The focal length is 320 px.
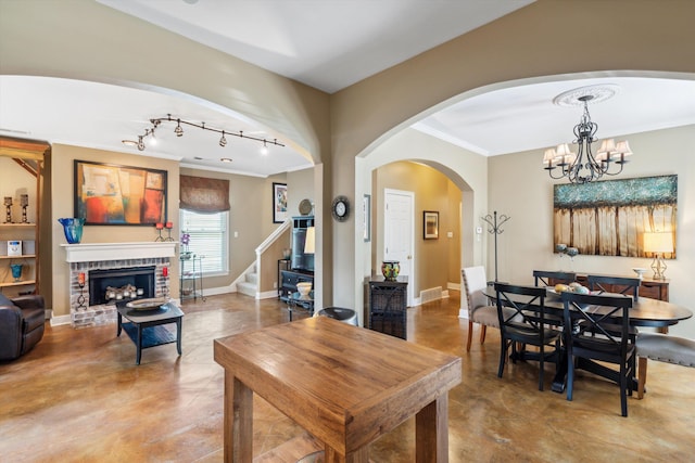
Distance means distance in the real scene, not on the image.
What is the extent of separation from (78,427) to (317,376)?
2433 millimetres

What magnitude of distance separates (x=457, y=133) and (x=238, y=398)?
14.2 feet

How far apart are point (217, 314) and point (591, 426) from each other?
506cm

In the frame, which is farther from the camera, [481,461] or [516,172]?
[516,172]

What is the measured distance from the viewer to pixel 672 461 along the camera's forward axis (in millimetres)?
1996

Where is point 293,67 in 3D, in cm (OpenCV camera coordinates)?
(-48, -146, 283)

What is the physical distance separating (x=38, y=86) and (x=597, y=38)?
4.47m

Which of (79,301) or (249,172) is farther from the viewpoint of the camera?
(249,172)

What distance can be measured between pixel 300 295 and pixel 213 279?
10.2 ft

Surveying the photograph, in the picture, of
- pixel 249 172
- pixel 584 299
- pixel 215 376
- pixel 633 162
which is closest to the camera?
pixel 584 299

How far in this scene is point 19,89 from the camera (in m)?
3.04

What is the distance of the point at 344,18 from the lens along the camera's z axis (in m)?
2.17

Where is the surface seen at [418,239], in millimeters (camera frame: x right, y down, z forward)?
(1371, 146, 6141)

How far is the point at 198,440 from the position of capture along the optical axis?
2.21m

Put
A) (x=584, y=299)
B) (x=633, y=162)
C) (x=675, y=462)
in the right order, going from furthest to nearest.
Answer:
(x=633, y=162)
(x=584, y=299)
(x=675, y=462)

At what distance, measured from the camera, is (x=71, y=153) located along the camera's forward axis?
16.1 ft

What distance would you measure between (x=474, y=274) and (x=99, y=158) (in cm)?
600

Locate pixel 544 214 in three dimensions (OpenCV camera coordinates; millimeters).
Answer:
(3170, -279, 5125)

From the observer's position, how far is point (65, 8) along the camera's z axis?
190cm

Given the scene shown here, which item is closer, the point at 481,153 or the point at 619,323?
the point at 619,323

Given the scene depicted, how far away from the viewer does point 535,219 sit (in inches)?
205

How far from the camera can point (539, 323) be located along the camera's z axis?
10.0 feet

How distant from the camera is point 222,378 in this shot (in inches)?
124
